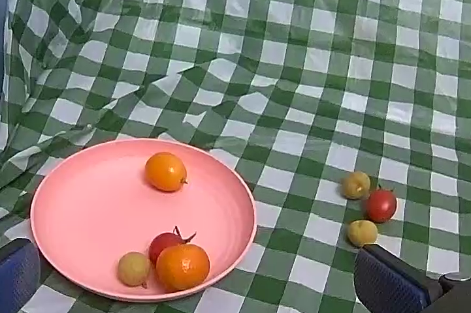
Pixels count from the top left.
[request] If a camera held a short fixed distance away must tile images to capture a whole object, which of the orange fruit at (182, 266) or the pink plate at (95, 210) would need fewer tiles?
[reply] The orange fruit.
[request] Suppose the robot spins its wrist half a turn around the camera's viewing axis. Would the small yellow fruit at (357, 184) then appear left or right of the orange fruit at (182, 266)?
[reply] Left.
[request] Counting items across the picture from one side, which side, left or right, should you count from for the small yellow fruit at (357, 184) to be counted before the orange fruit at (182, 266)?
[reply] Right.
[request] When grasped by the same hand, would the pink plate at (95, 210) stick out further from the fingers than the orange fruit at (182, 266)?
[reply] Yes.
